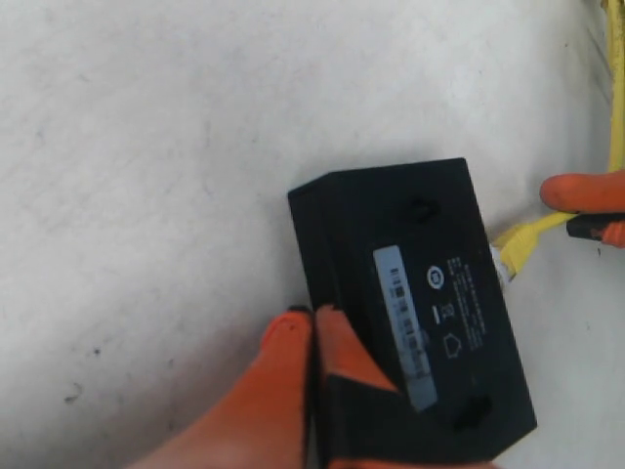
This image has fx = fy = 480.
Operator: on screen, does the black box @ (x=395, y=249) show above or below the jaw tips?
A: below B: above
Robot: B: above
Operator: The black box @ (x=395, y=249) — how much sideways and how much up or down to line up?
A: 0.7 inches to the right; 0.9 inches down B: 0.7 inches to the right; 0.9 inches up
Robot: B: 0.7 inches to the right; 0.9 inches up
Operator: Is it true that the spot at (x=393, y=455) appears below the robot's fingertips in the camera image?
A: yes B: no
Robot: A: yes
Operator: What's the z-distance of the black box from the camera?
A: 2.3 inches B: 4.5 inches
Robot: B: 4.5 inches
